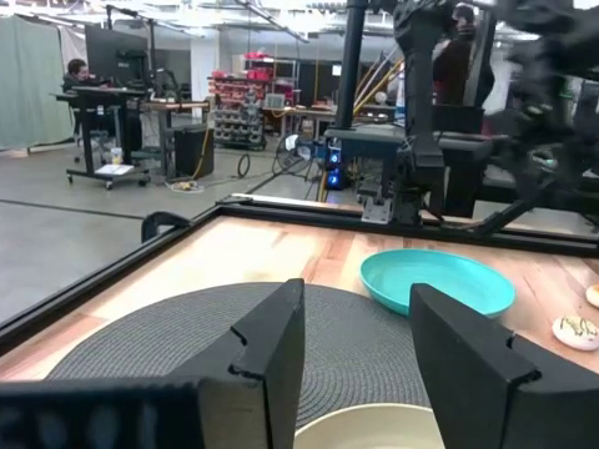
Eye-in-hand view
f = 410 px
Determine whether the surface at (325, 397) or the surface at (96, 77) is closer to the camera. surface at (325, 397)
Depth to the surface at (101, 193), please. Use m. 3.03
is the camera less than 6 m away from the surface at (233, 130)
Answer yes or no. yes
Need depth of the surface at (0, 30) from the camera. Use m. 3.34
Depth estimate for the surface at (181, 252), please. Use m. 0.54
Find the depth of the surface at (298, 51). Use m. 3.80
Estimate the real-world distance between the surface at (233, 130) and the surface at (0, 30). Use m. 1.95
